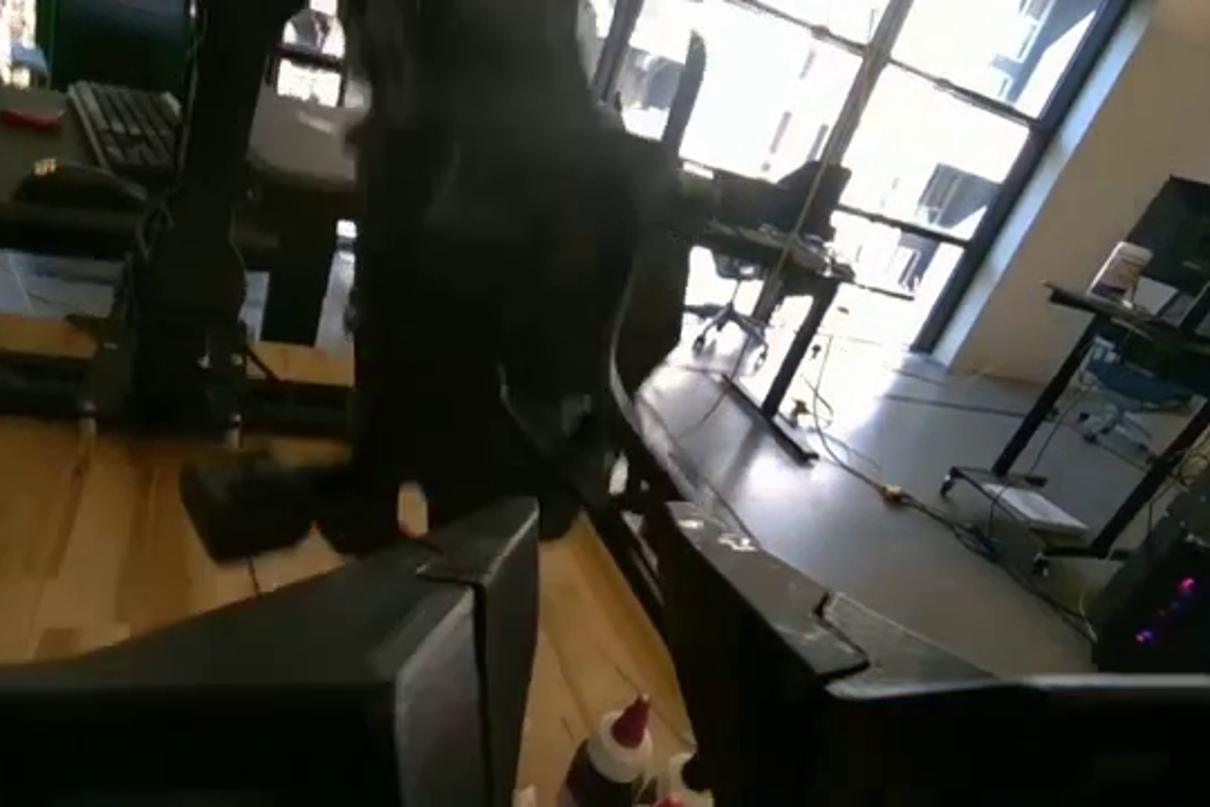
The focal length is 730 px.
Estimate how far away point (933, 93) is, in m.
3.977
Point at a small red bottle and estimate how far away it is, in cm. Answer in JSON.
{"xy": [610, 747], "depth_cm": 33.3}
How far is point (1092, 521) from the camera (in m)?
2.895
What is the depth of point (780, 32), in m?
3.564
